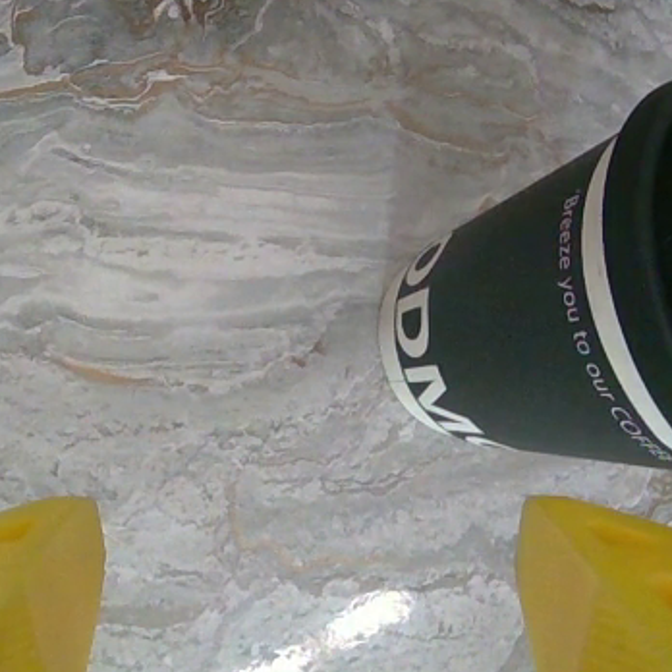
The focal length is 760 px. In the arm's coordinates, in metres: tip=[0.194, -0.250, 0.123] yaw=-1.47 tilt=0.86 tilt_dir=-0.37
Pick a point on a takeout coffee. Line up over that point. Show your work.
Takeout coffee: pixel (638, 331)
Going straight down, the gripper lands at: (105, 512)
Error right in the image ≈ 0.068 m
Error up in the image ≈ 0.032 m
Image right, in the arm's axes = (cos(yaw), sin(yaw)) = (cos(-1.47), sin(-1.47)) = (0.101, -0.995)
Image up, in the arm's axes = (-sin(yaw), cos(yaw)) = (0.995, 0.101)
Move = error right × image right + error up × image up = 0.068 × (0.101, -0.995) + 0.032 × (0.995, 0.101) = (0.039, -0.064) m
New position = tip + move = (0.194, -0.250) + (0.039, -0.064) = (0.233, -0.314) m
Length of the move = √(0.039² + (-0.064)²) = 0.075 m
Already lined up (within 0.02 m)? 0.075 ≥ 0.02, so no
